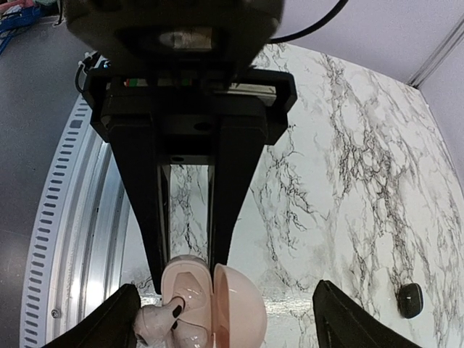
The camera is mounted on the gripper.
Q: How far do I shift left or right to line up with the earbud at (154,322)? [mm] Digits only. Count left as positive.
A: +27
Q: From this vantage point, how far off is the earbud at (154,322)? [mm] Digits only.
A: 75
